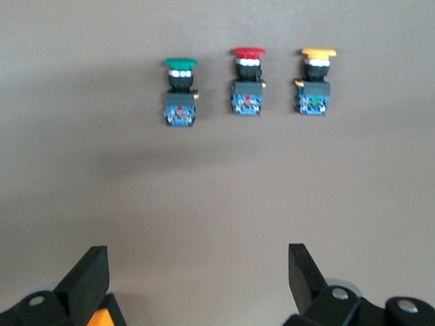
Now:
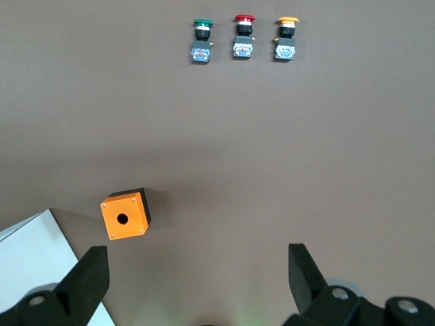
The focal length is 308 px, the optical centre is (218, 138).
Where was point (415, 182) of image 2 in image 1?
out of view
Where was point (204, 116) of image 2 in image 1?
[191, 197]
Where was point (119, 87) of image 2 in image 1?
[57, 163]
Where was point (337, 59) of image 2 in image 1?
[390, 106]
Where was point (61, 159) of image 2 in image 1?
out of view
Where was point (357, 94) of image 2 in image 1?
[415, 154]
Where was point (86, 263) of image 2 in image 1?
on the gripper
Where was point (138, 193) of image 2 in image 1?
[103, 313]
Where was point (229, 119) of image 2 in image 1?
[229, 198]
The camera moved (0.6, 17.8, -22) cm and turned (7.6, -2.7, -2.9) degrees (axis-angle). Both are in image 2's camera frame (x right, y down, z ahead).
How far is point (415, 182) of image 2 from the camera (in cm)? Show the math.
In image 1: out of view, so can't triangulate
Depth ≈ 64.4 cm
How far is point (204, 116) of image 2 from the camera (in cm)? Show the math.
In image 1: (191, 197)
Lens distortion: small
Without the rotation = (191, 197) rotated by (-7.6, 2.7, 2.9) degrees = (201, 239)
Shift in y = 239 - 116 = 123 px
Pixels from centre = 239 - 138 = 101 px
Depth = (focal length × move down - pixels from centre × move ahead) / shift = (308 × 17.8 - 101 × (-22)) / 123 = (5482.4 - (-2222)) / 123 = 7704.4 / 123 = 62.6 cm
